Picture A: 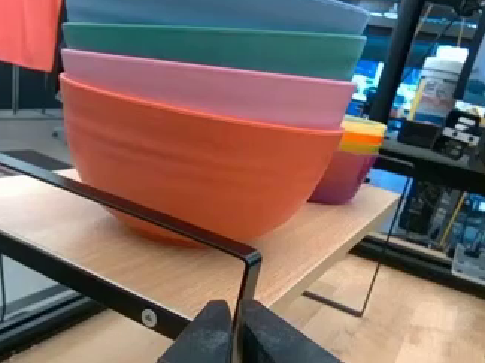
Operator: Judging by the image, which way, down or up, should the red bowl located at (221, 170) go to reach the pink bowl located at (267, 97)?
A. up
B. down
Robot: A.
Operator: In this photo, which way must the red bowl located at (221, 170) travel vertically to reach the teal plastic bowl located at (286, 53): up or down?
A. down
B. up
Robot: B.
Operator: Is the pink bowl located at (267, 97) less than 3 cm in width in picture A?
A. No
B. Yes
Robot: B.
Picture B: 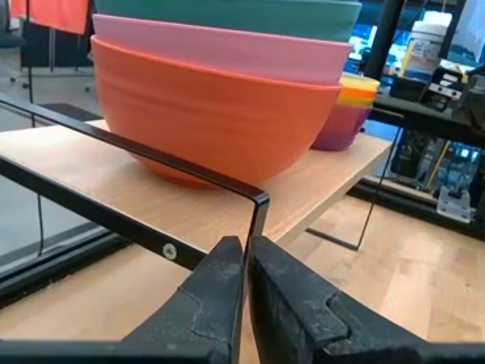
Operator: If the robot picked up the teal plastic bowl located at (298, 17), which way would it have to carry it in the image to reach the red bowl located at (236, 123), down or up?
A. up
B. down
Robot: B.
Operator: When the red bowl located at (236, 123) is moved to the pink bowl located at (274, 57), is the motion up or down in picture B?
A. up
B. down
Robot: A.
